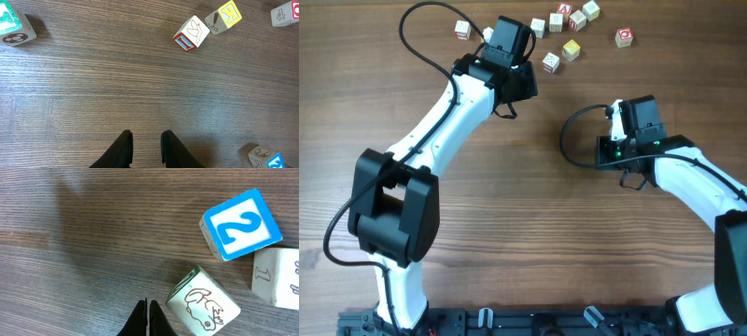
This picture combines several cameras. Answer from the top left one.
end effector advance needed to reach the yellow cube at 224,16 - 15.0 cm
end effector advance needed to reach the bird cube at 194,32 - 12.8 cm
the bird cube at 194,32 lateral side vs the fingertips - right
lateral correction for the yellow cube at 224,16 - 10.0 cm to the right
